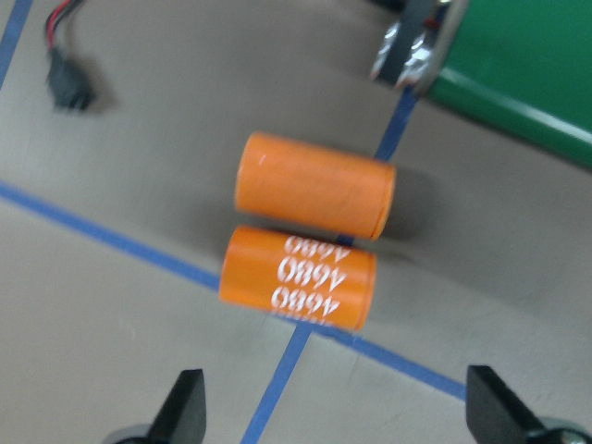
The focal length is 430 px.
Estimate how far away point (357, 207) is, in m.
0.226
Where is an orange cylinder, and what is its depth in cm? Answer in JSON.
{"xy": [292, 180], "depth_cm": 22.5}
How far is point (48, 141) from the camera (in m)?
0.270
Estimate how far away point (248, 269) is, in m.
0.228
